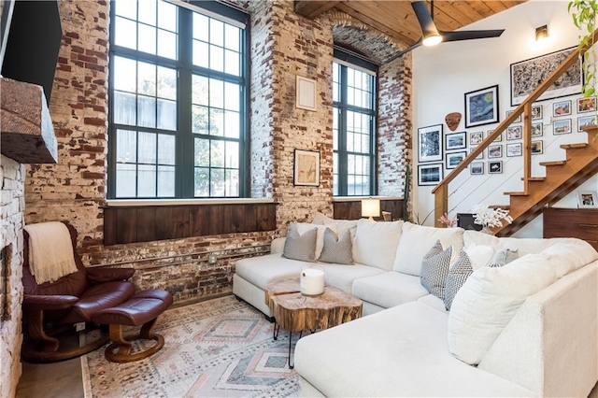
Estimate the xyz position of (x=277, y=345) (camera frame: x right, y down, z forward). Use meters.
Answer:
(-0.18, 1.20, 2.57)

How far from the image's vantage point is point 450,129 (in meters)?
5.65

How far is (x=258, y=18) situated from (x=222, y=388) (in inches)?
185

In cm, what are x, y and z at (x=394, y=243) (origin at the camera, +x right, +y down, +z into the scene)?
(102, 47, 333)

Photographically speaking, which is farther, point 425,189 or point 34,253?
point 425,189

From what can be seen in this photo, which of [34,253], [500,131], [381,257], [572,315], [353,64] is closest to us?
[572,315]

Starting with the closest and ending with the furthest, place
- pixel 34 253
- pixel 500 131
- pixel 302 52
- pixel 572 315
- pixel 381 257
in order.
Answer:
pixel 572 315 < pixel 34 253 < pixel 381 257 < pixel 500 131 < pixel 302 52

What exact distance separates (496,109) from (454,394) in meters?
5.08

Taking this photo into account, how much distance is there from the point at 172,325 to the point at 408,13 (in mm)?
5621

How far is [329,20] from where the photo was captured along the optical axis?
5035mm

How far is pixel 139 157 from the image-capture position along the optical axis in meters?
3.86

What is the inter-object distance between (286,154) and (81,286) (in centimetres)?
287

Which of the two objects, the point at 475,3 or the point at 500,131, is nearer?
the point at 500,131

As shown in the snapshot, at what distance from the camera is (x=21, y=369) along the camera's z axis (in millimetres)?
2166

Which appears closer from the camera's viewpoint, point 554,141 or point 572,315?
point 572,315

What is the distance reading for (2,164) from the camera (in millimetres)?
1552

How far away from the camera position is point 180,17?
4.17m

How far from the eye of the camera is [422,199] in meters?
6.18

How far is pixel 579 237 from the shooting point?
3.89 meters

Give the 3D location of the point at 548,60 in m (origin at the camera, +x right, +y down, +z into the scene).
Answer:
(3.62, -2.02, 4.56)

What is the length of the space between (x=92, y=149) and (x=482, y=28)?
20.2 feet

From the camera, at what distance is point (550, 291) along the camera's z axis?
1.41m

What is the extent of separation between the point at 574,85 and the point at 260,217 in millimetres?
4654
